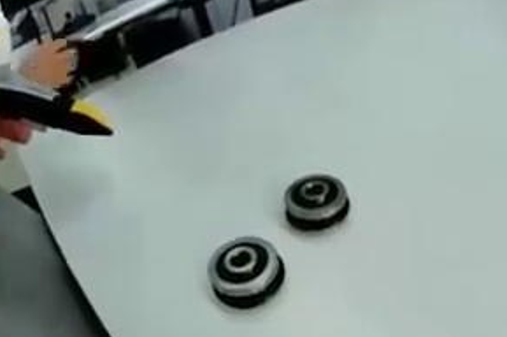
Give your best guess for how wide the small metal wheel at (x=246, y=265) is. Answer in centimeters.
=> 4.1 centimeters.
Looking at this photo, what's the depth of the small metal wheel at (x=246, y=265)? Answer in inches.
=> 8.1 inches.
